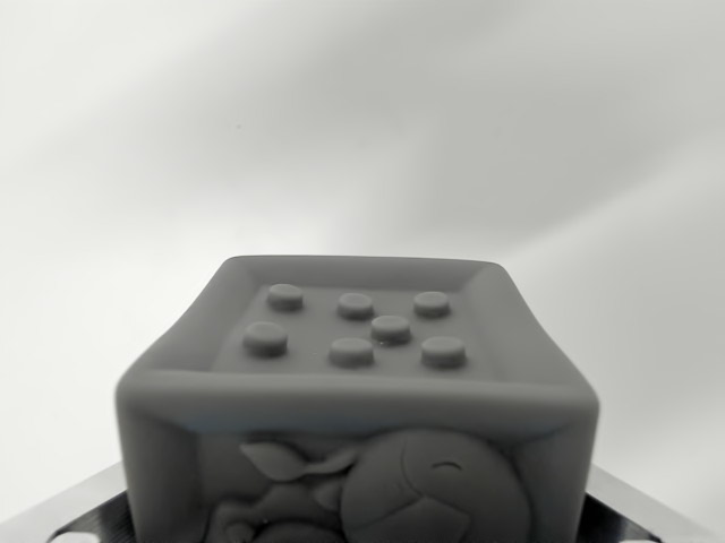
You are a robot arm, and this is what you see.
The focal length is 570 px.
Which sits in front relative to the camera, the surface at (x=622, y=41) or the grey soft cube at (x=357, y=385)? grey soft cube at (x=357, y=385)
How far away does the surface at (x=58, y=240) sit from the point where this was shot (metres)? 0.209
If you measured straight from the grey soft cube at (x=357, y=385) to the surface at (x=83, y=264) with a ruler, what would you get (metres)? 0.176
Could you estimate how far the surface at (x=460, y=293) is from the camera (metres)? 0.102
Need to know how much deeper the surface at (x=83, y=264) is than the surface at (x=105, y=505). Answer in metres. 0.133
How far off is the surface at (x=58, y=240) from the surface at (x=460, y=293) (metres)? 0.168
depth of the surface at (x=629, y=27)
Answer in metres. 0.186
